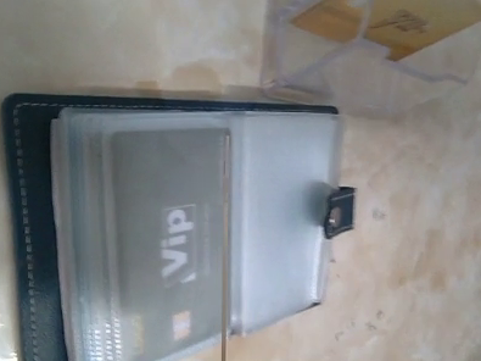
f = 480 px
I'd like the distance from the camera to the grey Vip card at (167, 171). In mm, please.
170 mm
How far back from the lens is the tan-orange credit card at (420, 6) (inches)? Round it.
8 in
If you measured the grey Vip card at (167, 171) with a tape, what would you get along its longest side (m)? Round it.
0.09 m
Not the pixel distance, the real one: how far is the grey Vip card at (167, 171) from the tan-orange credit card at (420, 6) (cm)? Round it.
14 cm
